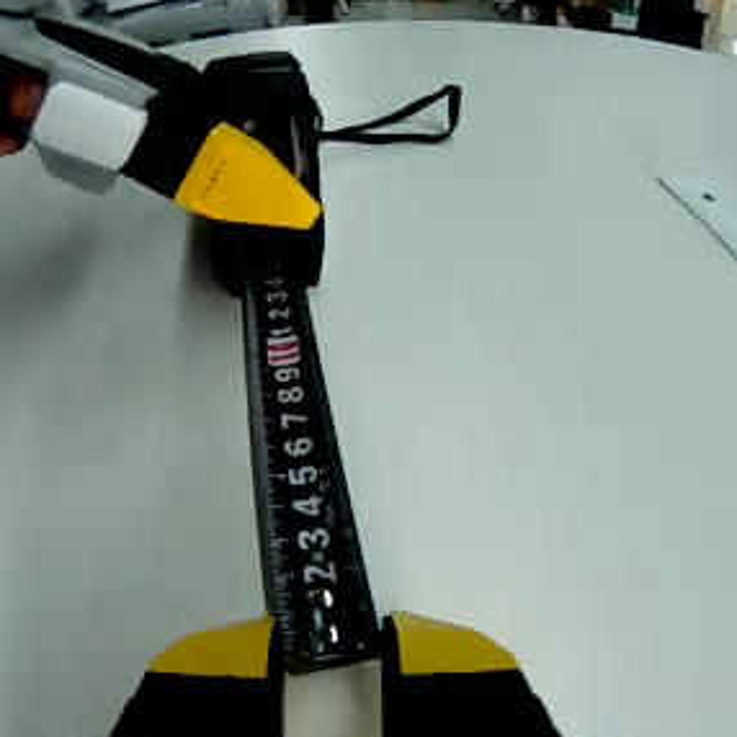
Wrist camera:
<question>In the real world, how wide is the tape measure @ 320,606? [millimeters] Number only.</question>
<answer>23</answer>
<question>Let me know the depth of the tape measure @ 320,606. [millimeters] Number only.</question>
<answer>114</answer>
